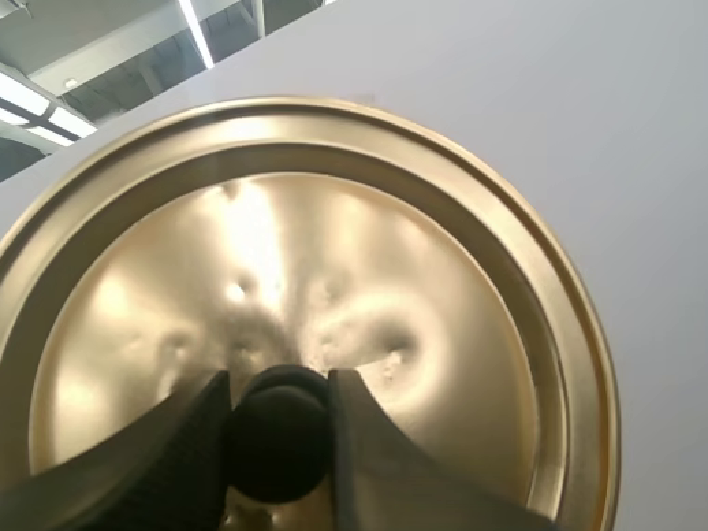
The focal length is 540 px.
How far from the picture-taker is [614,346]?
0.395 meters

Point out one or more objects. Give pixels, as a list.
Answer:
- lid [301,251]

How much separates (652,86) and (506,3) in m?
0.134

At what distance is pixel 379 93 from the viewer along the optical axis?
0.416 meters

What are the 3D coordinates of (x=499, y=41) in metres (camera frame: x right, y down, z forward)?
(0.117, -0.181, 0.430)

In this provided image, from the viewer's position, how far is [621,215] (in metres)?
0.407

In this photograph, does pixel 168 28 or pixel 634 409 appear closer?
pixel 634 409

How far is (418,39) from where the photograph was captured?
42.7 cm

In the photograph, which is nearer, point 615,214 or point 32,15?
point 615,214

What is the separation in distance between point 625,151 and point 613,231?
6.6 cm

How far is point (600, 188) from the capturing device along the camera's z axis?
411 mm

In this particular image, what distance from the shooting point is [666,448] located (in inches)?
15.81

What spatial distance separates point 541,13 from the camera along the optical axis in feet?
1.431

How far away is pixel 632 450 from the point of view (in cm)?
39.9

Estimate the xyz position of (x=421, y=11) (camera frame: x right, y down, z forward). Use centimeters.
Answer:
(5.5, -20.7, 43.1)

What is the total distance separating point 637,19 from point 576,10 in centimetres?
5.0

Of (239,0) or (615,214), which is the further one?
(239,0)

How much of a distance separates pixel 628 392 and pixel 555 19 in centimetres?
29.8
